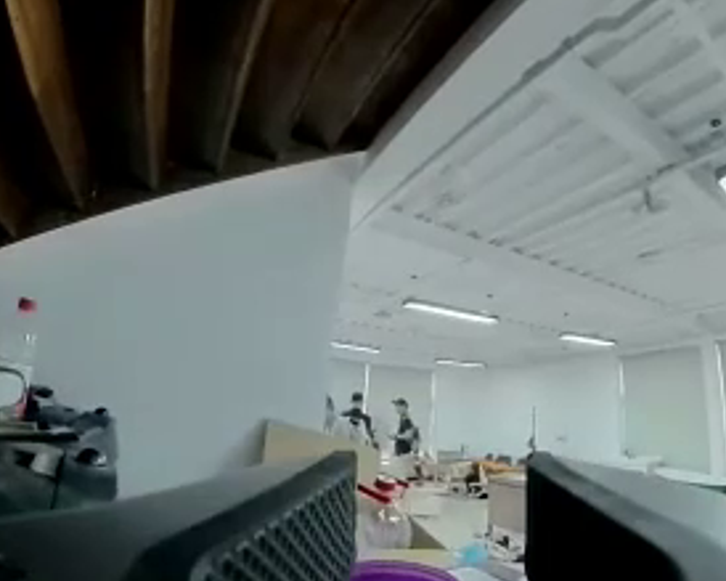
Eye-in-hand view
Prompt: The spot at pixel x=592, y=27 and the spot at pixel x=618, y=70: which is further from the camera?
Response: the spot at pixel x=618, y=70

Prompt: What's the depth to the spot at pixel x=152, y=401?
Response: about 1.46 m

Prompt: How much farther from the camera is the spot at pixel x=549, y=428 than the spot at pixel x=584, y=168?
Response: about 2.89 m

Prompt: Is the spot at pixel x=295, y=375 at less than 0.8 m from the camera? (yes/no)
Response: no

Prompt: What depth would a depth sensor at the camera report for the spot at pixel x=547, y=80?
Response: about 1.26 m

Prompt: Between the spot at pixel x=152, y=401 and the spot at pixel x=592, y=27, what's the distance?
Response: about 2.01 m

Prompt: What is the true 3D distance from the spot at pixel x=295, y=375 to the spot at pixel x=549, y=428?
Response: about 4.49 m

